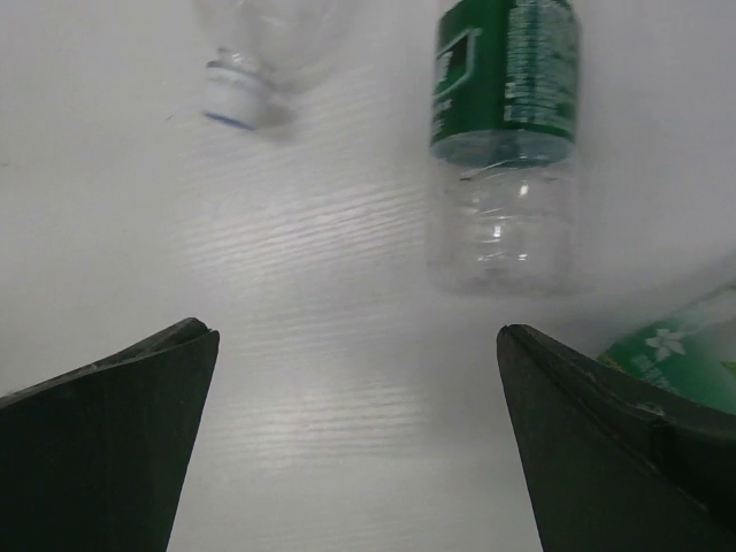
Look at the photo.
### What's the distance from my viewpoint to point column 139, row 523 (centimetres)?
Around 10.1 cm

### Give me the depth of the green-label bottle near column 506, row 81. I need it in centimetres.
Around 18.6 cm

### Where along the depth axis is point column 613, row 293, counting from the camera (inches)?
Around 9.5 in

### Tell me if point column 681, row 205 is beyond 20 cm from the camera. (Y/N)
Y

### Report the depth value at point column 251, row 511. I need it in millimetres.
Around 268 mm

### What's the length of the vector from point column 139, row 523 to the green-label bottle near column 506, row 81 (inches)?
Around 7.1 in

